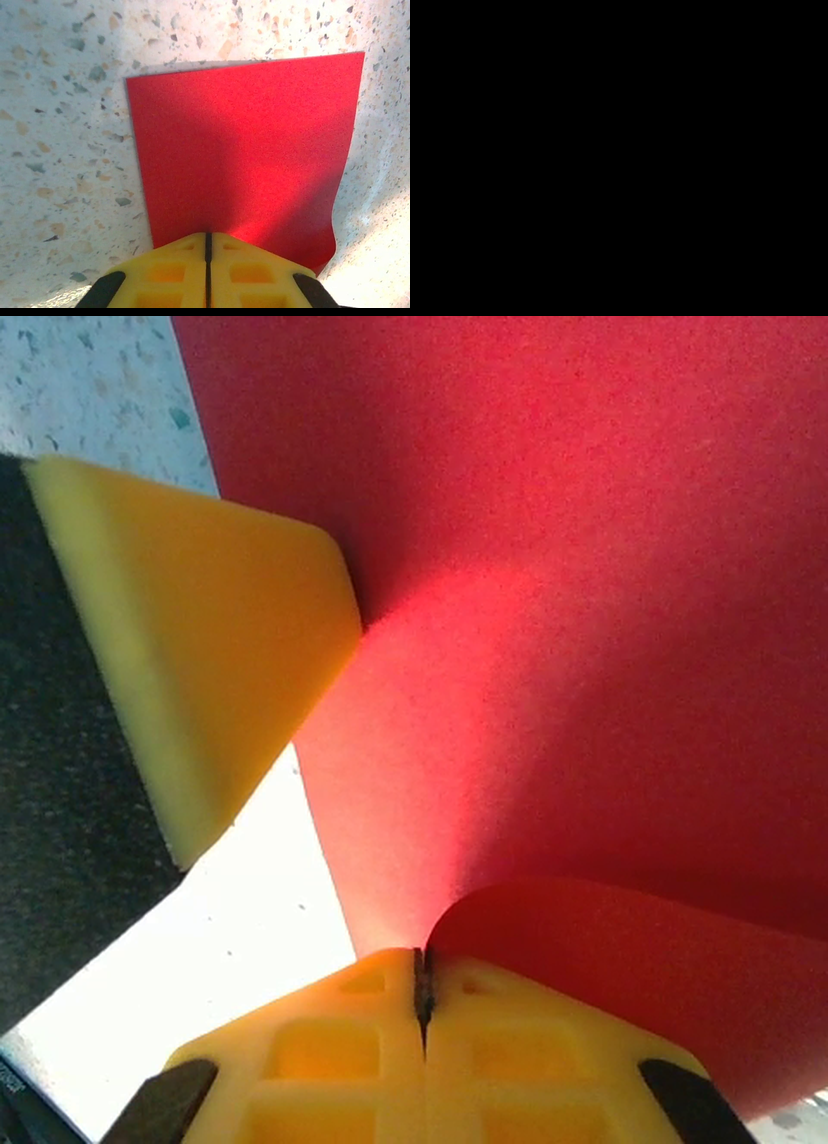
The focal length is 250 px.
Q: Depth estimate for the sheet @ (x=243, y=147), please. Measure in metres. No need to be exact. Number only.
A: 0.09
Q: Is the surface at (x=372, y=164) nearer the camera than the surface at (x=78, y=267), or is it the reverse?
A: surface at (x=78, y=267)
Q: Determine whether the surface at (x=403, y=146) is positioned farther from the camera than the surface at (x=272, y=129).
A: Yes
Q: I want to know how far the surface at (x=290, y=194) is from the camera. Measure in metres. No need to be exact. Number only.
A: 0.11
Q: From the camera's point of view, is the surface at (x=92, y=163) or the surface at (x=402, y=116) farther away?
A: surface at (x=402, y=116)
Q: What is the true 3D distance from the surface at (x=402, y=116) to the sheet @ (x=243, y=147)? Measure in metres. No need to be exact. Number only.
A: 0.11
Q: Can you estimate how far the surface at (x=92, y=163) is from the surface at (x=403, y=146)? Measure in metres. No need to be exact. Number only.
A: 0.17
